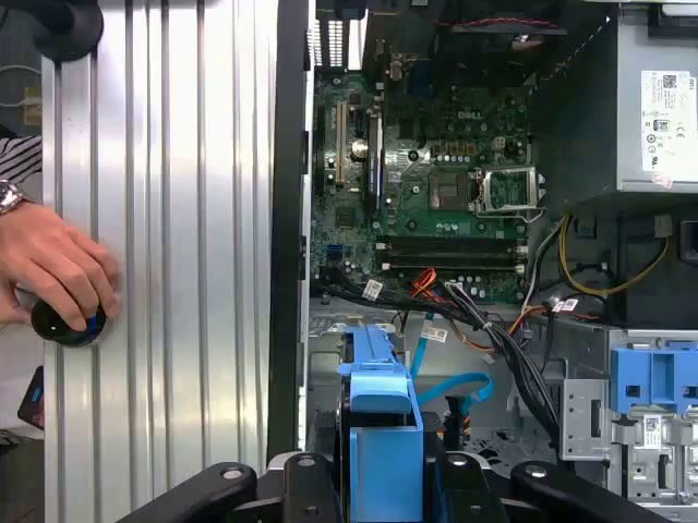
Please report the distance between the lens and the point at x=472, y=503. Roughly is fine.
90 millimetres
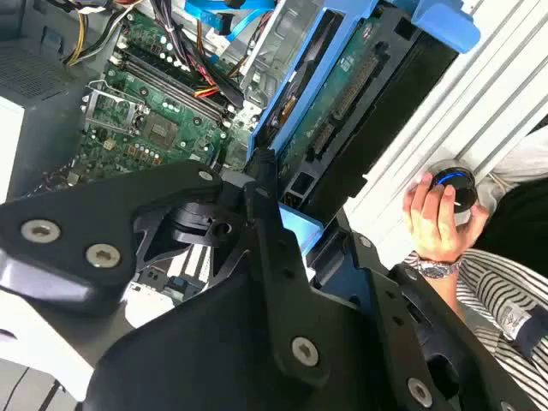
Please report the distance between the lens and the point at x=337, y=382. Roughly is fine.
67 millimetres
